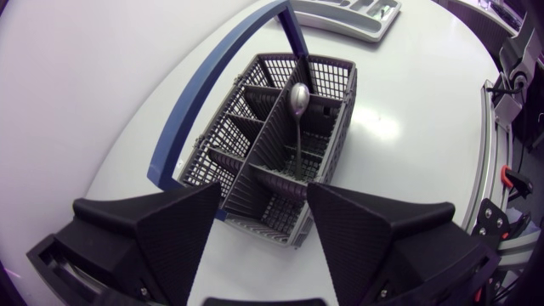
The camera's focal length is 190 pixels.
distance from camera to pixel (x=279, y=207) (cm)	27
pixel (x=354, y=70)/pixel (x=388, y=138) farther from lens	pixel (x=388, y=138)
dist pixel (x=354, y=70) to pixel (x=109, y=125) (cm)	74
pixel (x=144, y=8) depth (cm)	43
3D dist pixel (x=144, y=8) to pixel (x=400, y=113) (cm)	75
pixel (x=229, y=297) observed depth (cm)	22
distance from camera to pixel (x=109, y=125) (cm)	53
